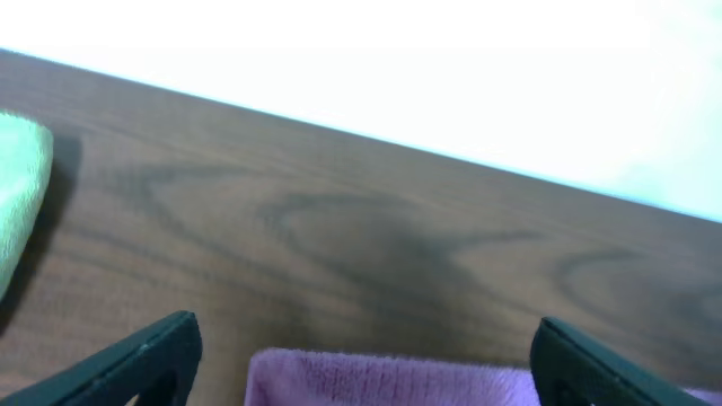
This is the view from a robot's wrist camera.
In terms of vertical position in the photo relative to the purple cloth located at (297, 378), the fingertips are further up.
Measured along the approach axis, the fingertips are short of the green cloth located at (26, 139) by 12.0 centimeters.
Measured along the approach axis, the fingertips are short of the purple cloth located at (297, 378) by 4.8 centimeters.
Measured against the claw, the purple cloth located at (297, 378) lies left.
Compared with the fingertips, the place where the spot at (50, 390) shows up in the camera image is lower.
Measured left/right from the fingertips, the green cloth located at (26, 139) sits 18.2 centimeters left.
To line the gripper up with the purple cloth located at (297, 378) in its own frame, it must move 7.8 centimeters down.
